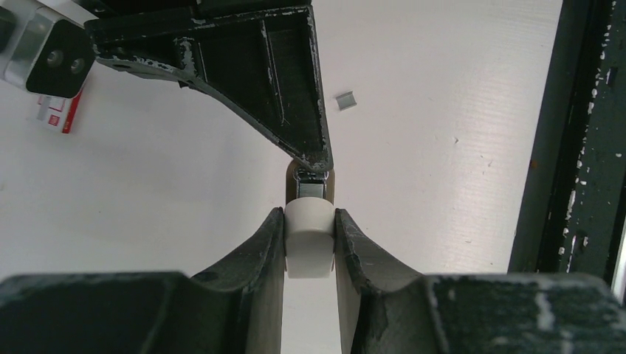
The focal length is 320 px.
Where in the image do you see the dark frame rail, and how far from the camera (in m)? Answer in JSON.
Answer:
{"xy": [584, 147], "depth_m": 0.287}

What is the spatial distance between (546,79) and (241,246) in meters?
0.329

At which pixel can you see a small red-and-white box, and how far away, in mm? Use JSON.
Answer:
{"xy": [57, 116], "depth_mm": 323}

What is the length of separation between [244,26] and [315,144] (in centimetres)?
6.5

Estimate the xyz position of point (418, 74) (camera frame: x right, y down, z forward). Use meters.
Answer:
(0.098, -0.101, 0.303)

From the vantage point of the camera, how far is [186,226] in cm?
32.1

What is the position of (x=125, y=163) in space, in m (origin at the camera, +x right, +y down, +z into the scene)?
(-0.197, -0.017, 0.327)

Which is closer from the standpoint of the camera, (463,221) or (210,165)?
(463,221)

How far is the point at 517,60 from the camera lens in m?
0.295

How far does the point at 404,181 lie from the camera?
303 mm

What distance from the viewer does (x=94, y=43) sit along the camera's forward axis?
13.7 centimetres

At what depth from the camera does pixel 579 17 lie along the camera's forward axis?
295mm

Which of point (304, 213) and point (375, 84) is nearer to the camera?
point (304, 213)

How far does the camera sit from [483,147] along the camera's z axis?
297 mm

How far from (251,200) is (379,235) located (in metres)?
0.129

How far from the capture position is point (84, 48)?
173 millimetres

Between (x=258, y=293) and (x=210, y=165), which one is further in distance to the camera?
(x=210, y=165)

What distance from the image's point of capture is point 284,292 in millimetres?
311

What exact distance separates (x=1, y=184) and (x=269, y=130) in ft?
1.191
